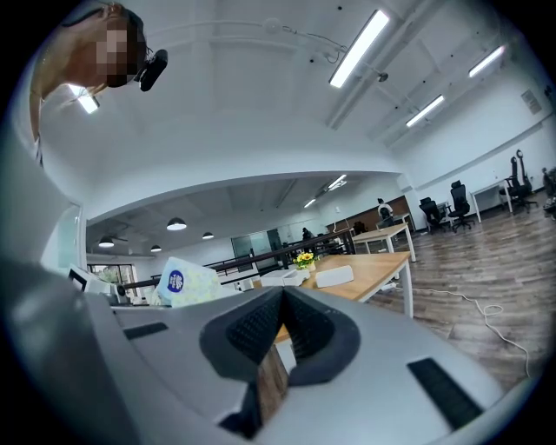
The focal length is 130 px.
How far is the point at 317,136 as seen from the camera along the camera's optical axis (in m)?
2.559

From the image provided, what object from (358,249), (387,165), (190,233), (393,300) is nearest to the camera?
(393,300)

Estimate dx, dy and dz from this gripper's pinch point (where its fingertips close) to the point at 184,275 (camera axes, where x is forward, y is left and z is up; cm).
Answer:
(2.7, 11.4, -1.4)

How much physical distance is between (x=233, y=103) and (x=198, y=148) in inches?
45.37

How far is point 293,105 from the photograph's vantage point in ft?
7.287

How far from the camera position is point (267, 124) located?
88.39 inches

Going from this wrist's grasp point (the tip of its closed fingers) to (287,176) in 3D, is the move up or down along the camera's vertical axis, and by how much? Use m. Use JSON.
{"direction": "up", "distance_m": 0.821}

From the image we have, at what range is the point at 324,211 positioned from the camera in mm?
7077

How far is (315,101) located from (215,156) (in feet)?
7.673

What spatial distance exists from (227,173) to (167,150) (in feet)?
3.967

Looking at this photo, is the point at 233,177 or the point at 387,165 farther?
the point at 387,165

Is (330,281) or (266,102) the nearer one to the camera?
(330,281)

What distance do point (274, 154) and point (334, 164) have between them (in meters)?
1.222

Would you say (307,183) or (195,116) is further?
(307,183)

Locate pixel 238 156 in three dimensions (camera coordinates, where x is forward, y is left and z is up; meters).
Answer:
(1.917, 0.703, 1.024)

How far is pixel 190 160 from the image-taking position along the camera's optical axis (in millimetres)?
1697

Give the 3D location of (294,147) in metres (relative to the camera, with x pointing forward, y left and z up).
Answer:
(2.289, -0.232, 1.395)

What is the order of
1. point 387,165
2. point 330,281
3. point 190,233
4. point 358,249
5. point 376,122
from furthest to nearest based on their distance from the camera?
point 190,233 > point 358,249 > point 387,165 > point 376,122 > point 330,281

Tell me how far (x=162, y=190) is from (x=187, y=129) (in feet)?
4.068

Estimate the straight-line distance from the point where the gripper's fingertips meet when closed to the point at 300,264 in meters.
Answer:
1.099

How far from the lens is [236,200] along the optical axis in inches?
217.06

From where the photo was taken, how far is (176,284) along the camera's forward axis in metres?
0.127

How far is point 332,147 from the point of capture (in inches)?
102.74

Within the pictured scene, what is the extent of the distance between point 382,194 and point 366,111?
129.30 inches

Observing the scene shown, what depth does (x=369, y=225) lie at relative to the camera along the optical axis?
5244 mm

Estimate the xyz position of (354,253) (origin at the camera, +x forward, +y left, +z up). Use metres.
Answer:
(2.137, -1.266, -0.572)

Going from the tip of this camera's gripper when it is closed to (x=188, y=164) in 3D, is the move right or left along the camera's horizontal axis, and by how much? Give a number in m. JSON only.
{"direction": "left", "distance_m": 1.424}
